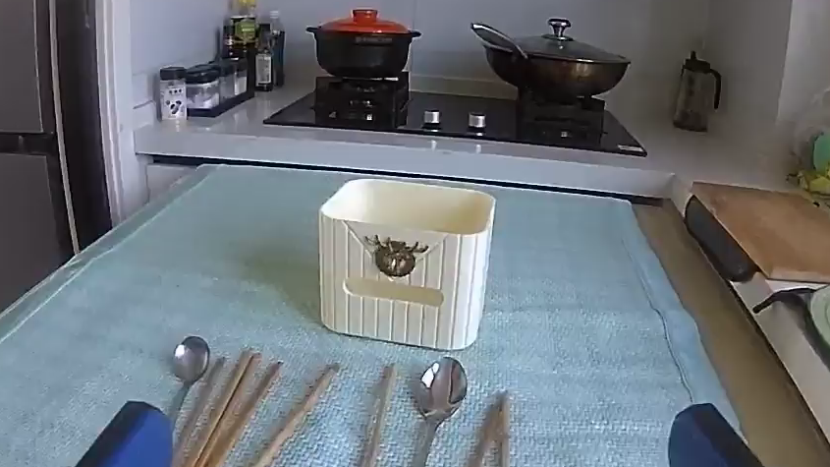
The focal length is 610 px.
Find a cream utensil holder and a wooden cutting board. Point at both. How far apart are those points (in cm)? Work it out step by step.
Cream utensil holder: at (403, 249), depth ≈ 54.8 cm
Wooden cutting board: at (790, 235), depth ≈ 69.0 cm
Offset in the image plane ≈ 50.5 cm
Depth offset = 69.0 − 54.8 = 14.2 cm
Distance = √(offset in the image plane² + depth offset²) = √(50.5² + 14.2²) = 52.5 cm
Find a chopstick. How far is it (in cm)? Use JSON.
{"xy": [299, 413], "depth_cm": 46.9}
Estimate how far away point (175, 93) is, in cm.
112.1
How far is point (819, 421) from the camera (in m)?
0.439
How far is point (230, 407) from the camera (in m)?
0.476
